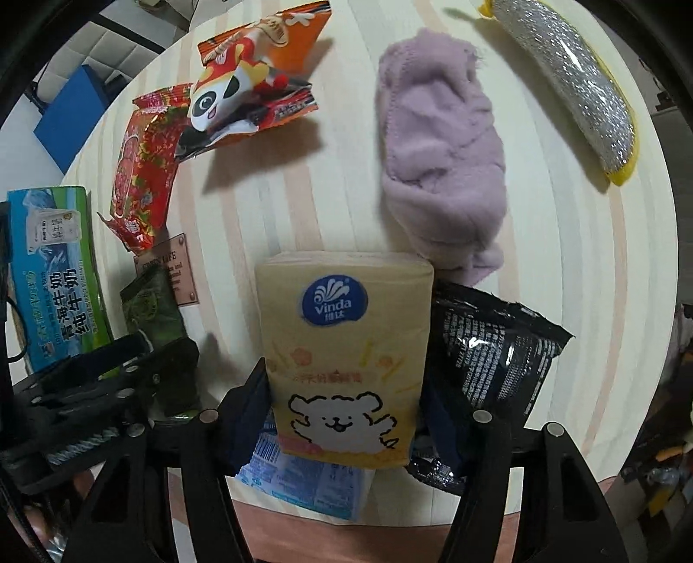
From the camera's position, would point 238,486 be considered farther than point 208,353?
Yes

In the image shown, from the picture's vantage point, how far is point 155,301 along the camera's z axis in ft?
0.515

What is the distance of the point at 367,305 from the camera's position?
0.087 m

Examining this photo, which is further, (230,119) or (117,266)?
(117,266)

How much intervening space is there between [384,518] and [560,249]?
0.809 feet

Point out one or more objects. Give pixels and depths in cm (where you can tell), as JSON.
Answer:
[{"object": "purple cloth", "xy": [442, 165], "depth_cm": 7.8}, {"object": "blue tissue pack", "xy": [303, 481], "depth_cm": 12.4}, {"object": "panda snack bag", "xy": [256, 82], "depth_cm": 7.8}, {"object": "blue chair", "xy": [69, 117]}, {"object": "black pouch", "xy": [494, 360], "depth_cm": 9.8}, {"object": "yellow Vinda tissue pack", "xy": [347, 360], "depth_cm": 9.2}]

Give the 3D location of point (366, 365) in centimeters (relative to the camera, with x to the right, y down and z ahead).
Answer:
(0.8, 2.6, 9.2)

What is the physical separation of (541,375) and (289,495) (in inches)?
5.96

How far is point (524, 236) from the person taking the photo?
4.19 inches

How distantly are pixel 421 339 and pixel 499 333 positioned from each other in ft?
0.133

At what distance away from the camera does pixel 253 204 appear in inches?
5.36

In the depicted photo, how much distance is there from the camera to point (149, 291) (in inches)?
6.14

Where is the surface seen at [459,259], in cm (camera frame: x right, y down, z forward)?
(4.3, -1.3, 9.4)

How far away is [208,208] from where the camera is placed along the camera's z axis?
14.4cm

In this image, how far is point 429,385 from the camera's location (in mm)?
92

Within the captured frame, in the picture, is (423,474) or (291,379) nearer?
(291,379)

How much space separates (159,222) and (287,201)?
96 mm

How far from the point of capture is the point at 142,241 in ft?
0.436
